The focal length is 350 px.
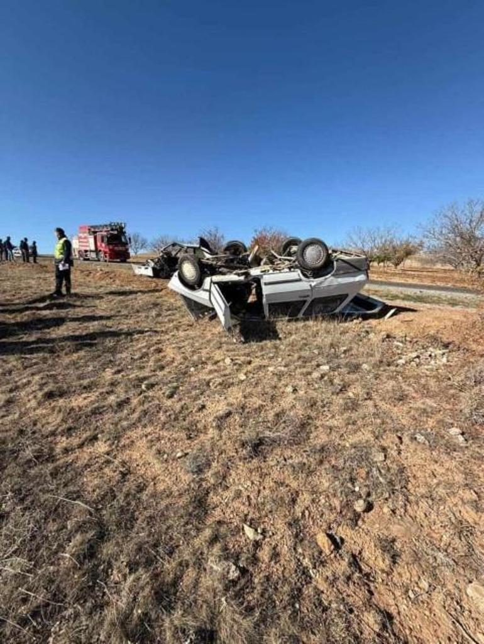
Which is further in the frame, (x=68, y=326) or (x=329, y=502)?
(x=68, y=326)

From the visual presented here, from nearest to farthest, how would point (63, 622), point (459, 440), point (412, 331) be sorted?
point (63, 622) → point (459, 440) → point (412, 331)

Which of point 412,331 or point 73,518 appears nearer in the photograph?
point 73,518

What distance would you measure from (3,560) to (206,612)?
104cm

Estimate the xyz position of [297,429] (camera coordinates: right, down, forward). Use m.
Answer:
(0.45, 0.89, 2.88)

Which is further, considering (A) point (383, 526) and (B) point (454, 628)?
(A) point (383, 526)

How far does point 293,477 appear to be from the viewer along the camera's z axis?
2.34m

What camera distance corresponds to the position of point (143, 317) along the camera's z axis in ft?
22.4

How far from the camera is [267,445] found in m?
2.69

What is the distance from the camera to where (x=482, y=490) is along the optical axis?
2.18 m

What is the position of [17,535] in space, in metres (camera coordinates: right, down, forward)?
(-1.19, 1.13, 1.85)

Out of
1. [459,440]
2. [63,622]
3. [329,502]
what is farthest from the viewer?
[459,440]

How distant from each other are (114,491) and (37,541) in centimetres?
47

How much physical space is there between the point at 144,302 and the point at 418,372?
6.11m

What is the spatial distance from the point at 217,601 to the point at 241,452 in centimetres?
110

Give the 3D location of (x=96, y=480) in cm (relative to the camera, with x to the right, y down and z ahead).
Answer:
(-96, 104, 229)

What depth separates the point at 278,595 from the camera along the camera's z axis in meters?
1.60

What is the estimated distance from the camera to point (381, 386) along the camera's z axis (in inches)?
145

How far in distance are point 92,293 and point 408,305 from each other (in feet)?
26.0

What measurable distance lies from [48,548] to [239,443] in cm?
135

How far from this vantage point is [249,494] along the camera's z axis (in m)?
2.21

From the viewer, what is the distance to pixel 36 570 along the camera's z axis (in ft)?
5.47

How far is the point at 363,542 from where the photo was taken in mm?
1880
